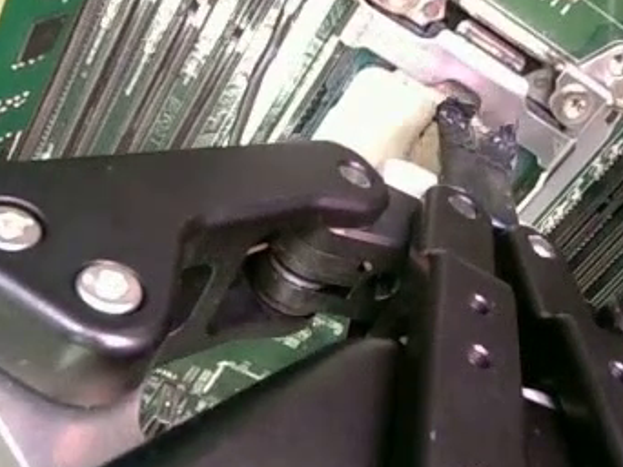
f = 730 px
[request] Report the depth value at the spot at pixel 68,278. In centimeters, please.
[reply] Around 7.1 centimeters.
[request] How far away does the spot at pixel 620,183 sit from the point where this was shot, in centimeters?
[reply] Roughly 16.9 centimeters.
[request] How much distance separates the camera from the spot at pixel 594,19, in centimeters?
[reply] It's roughly 14.9 centimeters from the lens.
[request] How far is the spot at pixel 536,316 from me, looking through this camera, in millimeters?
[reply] I'd say 104 millimeters.
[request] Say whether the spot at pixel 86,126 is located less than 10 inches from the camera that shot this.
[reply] yes
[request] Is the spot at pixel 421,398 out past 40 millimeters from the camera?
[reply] yes
